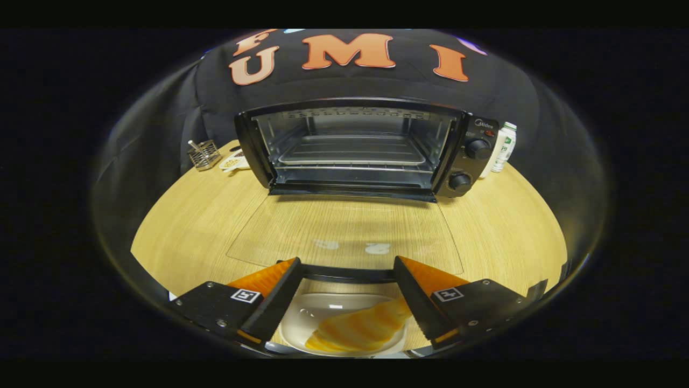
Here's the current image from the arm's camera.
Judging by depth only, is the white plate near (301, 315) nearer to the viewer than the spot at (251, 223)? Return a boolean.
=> True
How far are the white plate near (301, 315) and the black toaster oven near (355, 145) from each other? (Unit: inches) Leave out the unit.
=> 12.2
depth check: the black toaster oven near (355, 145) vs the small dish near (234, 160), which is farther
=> small dish
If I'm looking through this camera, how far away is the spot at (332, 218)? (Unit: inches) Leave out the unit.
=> 10.3
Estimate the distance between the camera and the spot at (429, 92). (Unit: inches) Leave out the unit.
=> 23.9
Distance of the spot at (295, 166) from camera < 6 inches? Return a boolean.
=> False
